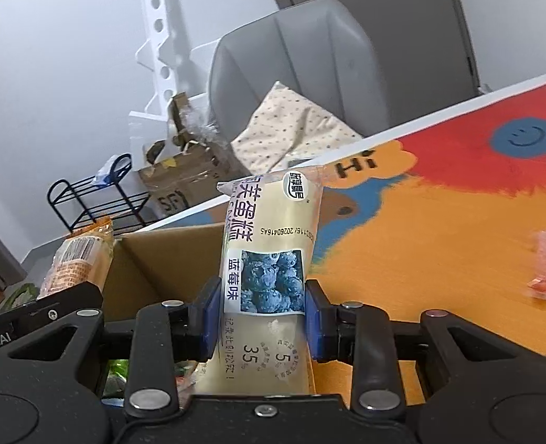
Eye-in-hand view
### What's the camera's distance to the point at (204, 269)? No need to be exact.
Its depth is about 14 inches.

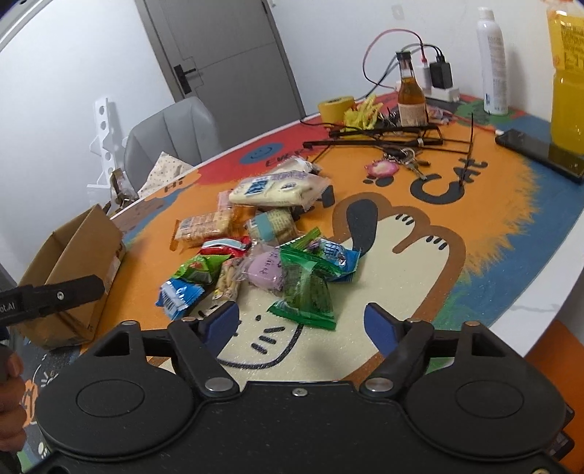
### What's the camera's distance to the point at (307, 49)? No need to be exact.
Its depth is about 54 inches.

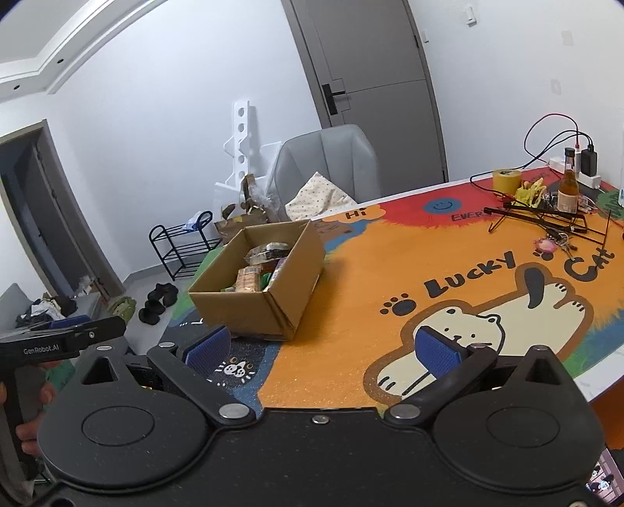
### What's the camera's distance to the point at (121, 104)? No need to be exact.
Its depth is about 71 inches.

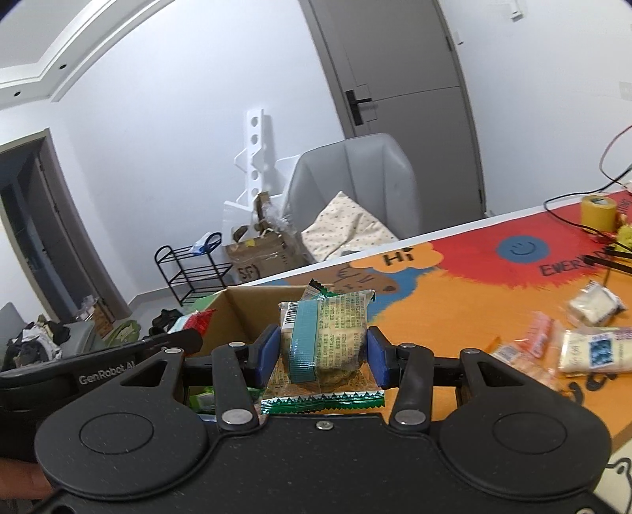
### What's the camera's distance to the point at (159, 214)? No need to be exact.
Its depth is about 84 inches.

